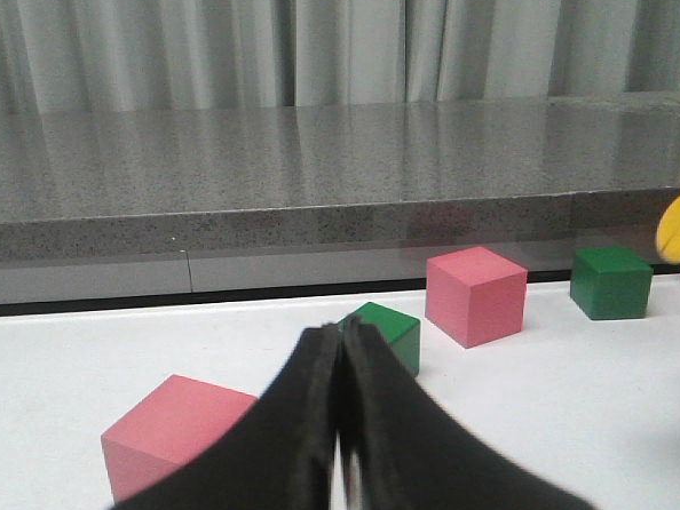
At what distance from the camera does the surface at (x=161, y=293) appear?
Relative to the camera, the surface at (x=161, y=293) sits at a depth of 557 millimetres.
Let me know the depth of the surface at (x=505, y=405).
The camera is separated from the surface at (x=505, y=405) by 405 millimetres.
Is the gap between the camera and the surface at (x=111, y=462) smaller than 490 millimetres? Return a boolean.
True
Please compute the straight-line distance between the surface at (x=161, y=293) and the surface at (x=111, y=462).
Going straight from the surface at (x=161, y=293) to the surface at (x=111, y=462) covers 264 millimetres.
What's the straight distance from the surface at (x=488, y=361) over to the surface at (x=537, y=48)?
The straight-line distance between the surface at (x=488, y=361) and the surface at (x=537, y=48) is 848 millimetres.
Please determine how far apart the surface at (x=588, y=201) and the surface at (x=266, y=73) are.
The surface at (x=588, y=201) and the surface at (x=266, y=73) sit about 707 millimetres from each other.
